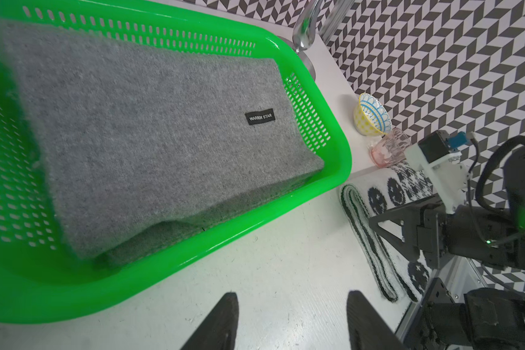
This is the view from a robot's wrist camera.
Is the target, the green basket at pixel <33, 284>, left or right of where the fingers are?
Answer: left
